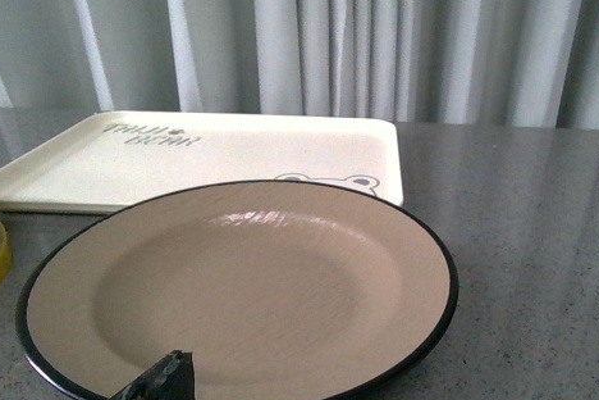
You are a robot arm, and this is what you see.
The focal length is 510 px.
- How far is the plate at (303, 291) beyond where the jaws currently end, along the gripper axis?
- 0.176 meters
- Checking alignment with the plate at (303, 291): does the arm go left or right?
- left
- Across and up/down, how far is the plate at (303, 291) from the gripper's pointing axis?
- left: 0.035 meters, down: 0.103 meters
